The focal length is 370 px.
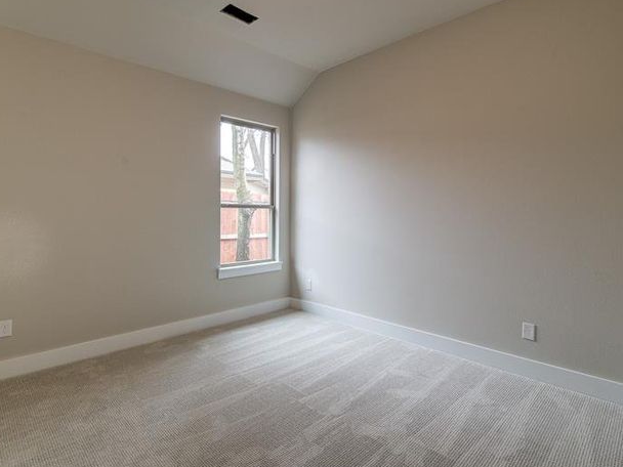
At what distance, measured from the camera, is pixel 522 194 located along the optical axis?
276 cm

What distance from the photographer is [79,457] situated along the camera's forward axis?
1.75 metres

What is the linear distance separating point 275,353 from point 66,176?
217 cm

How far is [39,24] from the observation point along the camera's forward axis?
2.43 m

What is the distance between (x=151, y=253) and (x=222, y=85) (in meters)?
1.81

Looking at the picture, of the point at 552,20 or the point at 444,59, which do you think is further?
the point at 444,59

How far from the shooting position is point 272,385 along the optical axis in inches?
100

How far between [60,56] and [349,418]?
10.6 ft

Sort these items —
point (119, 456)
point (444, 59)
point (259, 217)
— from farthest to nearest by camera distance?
point (259, 217) → point (444, 59) → point (119, 456)

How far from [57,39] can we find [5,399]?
2.53 meters

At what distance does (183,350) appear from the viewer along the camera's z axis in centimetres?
308

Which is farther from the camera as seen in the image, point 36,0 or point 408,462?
point 36,0

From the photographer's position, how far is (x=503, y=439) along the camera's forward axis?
6.78 feet

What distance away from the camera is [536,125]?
2677 millimetres

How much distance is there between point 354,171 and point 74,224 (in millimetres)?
2559

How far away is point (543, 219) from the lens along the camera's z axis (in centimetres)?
268

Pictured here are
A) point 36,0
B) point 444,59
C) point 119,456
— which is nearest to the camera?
point 119,456

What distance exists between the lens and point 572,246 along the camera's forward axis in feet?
8.49

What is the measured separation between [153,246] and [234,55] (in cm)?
192

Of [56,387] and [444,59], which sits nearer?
[56,387]

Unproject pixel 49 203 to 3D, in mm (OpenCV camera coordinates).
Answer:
(-1977, -232, 2632)

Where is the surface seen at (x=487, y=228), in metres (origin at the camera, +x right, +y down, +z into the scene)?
(1.35, -0.05, 2.93)

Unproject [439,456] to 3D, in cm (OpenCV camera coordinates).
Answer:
(62, 109, 191)
